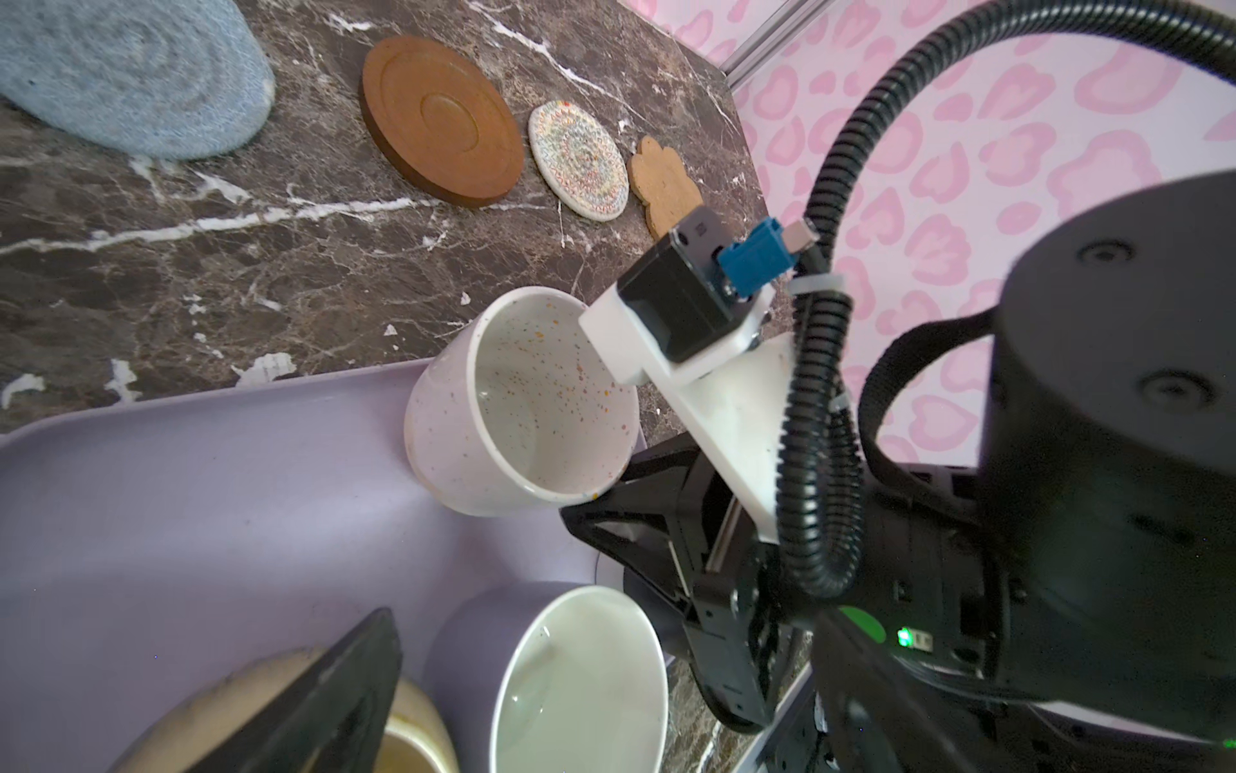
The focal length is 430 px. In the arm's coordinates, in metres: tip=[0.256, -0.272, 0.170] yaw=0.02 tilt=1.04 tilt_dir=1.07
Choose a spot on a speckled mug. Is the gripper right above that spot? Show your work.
Speckled mug: pixel (486, 452)
Where the gripper would land: (380, 600)
Offset right in the image ≈ 0.001 m
Offset up in the image ≈ 0.049 m
Image right, in the arm's axes = (cos(yaw), sin(yaw)) = (cos(0.02), sin(0.02)) = (1.000, 0.020)
Image up, in the arm's axes = (-sin(yaw), cos(yaw)) = (-0.020, 1.000)
Move = offset right × image right + offset up × image up = 0.001 × (1.000, 0.020) + 0.049 × (-0.020, 1.000) = (0.000, 0.049) m
New position = tip + move = (0.256, -0.272) + (0.000, 0.049) = (0.256, -0.223) m
Length of the move = √(0.000² + 0.049²) = 0.049 m
Lined up (within 0.02 m)? 0.049 ≥ 0.02, so no
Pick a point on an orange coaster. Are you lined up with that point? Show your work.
Orange coaster: pixel (440, 119)
Where the gripper would land: (380, 600)
Offset right in the image ≈ -0.012 m (as if seen from straight overhead; perspective puts the point's pixel right of the landing spot)
Offset up in the image ≈ 0.275 m
Image right, in the arm's axes = (cos(yaw), sin(yaw)) = (cos(0.02), sin(0.02)) = (1.000, 0.020)
Image up, in the arm's axes = (-sin(yaw), cos(yaw)) = (-0.020, 1.000)
Move = offset right × image right + offset up × image up = -0.012 × (1.000, 0.020) + 0.275 × (-0.020, 1.000) = (-0.018, 0.275) m
New position = tip + move = (0.256, -0.272) + (-0.018, 0.275) = (0.238, 0.003) m
Length of the move = √((-0.018)² + 0.275²) = 0.276 m
Lined up (within 0.02 m)? 0.276 ≥ 0.02, so no
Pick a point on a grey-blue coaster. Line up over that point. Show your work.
Grey-blue coaster: pixel (152, 76)
Where the gripper would land: (380, 600)
Offset right in the image ≈ -0.134 m
Offset up in the image ≈ 0.208 m
Image right, in the arm's axes = (cos(yaw), sin(yaw)) = (cos(0.02), sin(0.02)) = (1.000, 0.020)
Image up, in the arm's axes = (-sin(yaw), cos(yaw)) = (-0.020, 1.000)
Move = offset right × image right + offset up × image up = -0.134 × (1.000, 0.020) + 0.208 × (-0.020, 1.000) = (-0.138, 0.205) m
New position = tip + move = (0.256, -0.272) + (-0.138, 0.205) = (0.118, -0.067) m
Length of the move = √((-0.138)² + 0.205²) = 0.247 m
Lined up before moving (within 0.02 m)? 0.247 ≥ 0.02, so no
